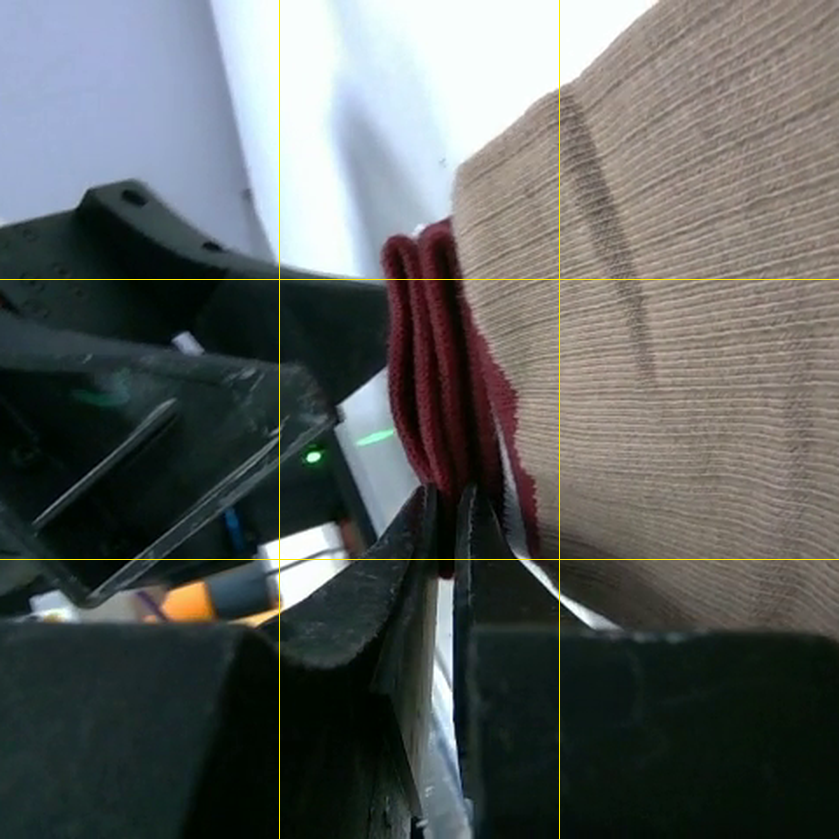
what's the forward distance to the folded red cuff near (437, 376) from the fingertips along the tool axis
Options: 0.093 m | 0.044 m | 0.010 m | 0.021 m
0.010 m
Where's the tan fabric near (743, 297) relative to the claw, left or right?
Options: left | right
right
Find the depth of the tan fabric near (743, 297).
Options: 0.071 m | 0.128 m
0.071 m
